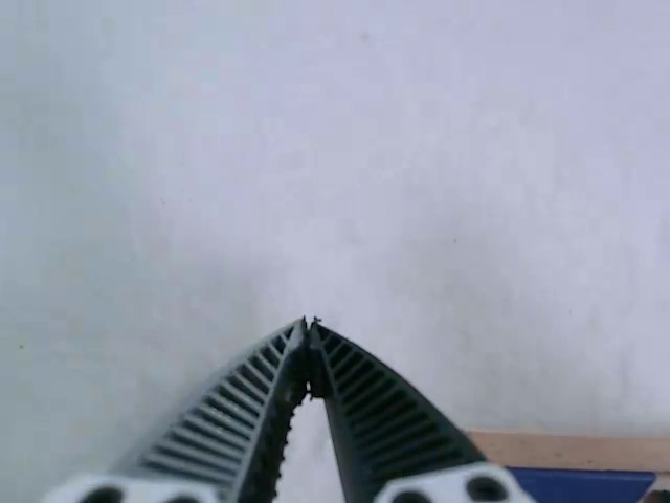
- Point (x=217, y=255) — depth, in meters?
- 0.160 meters
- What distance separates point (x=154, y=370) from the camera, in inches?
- 6.0 inches
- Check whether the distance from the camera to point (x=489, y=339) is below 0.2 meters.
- yes
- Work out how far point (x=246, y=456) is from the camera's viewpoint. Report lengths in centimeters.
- 8.5 centimeters
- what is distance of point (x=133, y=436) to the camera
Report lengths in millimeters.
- 147 millimeters
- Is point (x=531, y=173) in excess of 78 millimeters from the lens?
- yes
